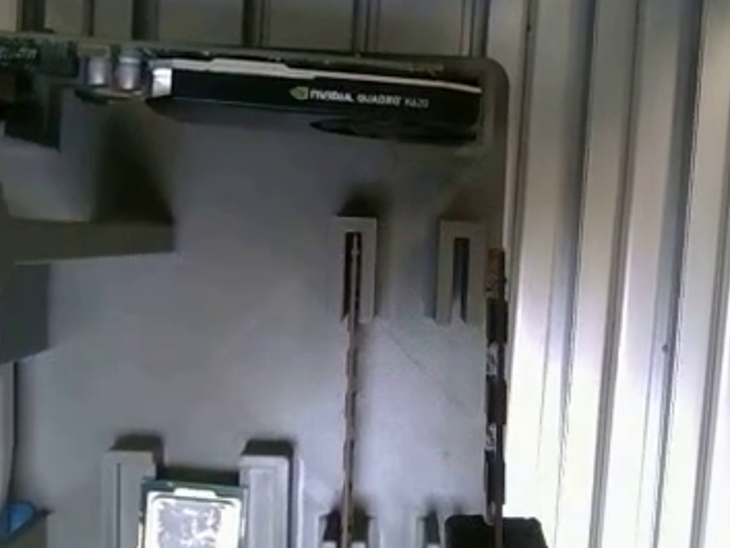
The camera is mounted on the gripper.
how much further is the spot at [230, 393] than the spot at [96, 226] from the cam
7.1 cm.
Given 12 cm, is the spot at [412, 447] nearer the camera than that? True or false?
False.
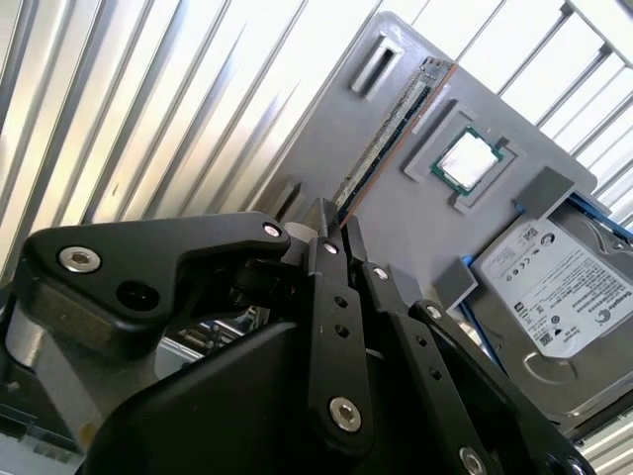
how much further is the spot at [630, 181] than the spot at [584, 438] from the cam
9.6 cm.
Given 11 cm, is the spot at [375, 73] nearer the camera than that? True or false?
False.
